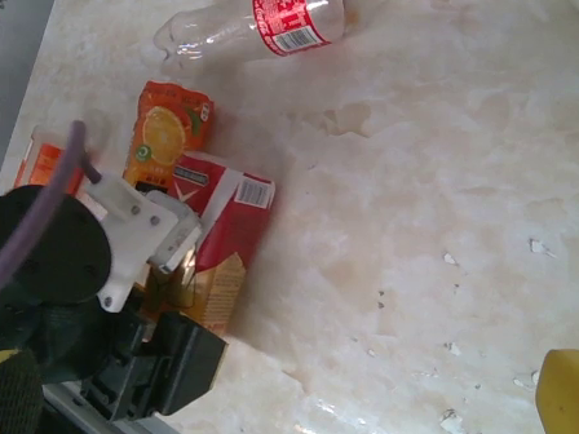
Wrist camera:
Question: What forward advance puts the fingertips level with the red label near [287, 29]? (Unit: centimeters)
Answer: Approximately 31 cm.

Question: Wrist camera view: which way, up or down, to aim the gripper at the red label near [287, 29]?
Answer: Up.

